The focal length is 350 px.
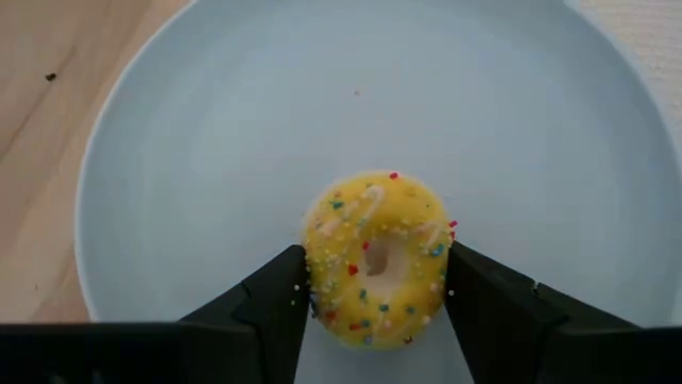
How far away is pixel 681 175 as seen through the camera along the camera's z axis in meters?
0.098

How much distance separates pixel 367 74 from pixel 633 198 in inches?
3.87

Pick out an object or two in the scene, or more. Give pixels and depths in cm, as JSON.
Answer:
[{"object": "tiny yellow sprinkled donut", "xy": [375, 261], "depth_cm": 9.1}]

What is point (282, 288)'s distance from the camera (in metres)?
0.071

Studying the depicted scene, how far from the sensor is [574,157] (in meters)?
0.115

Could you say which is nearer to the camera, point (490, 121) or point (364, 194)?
point (364, 194)

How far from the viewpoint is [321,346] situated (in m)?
0.102

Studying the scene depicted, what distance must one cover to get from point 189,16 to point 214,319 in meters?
0.118

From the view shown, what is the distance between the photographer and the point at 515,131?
0.404 ft

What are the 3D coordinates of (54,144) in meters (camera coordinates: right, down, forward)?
(-0.119, -0.021, 0.141)

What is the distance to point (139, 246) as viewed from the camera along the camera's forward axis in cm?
10.9

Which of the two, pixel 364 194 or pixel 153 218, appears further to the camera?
pixel 153 218

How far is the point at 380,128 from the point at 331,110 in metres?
0.020

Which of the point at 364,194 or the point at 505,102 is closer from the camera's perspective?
the point at 364,194

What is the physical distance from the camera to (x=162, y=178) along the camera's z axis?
0.119 m

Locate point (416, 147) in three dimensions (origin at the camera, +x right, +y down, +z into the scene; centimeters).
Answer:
(2.7, -1.7, 12.5)

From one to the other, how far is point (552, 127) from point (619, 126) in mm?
19

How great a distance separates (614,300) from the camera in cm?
9.7
